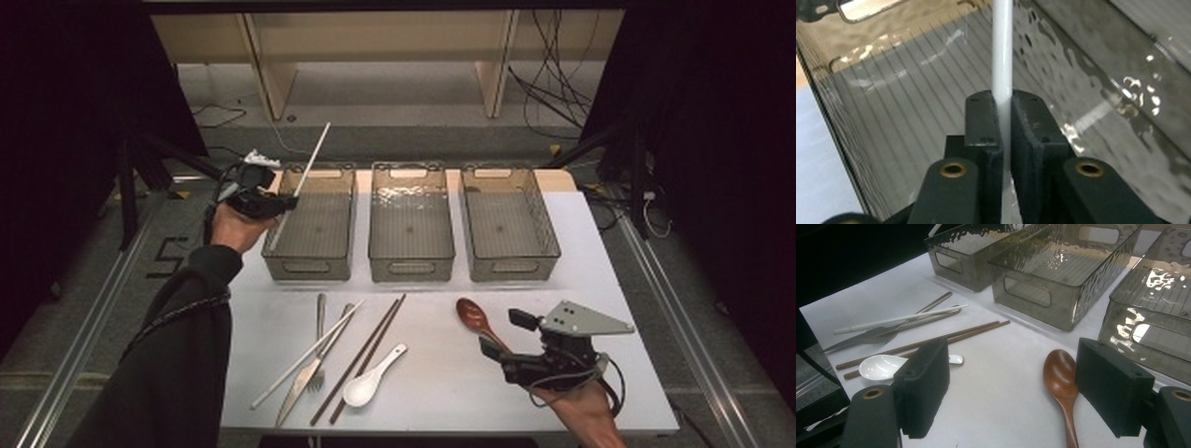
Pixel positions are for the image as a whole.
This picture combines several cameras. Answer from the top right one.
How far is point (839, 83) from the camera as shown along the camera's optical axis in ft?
0.89

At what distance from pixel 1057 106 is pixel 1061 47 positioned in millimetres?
58

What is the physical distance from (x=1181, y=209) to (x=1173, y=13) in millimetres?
203

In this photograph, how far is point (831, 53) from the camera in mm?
277

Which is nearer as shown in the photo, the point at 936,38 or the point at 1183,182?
the point at 1183,182

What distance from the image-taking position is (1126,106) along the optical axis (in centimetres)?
19.3

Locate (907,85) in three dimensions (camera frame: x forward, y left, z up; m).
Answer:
(0.272, 0.072, 0.023)

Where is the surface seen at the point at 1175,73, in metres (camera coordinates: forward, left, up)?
(0.203, -0.110, 0.024)

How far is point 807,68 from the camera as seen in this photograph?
18.8cm

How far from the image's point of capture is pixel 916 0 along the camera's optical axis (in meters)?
0.28

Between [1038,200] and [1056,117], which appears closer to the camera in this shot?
[1038,200]

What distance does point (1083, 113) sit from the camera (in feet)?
0.78

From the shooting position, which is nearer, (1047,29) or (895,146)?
(1047,29)

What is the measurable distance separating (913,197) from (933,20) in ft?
0.54

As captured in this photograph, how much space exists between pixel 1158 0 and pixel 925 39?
0.23 metres

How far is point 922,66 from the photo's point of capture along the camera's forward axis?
0.28 m

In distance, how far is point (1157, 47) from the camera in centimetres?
20.4
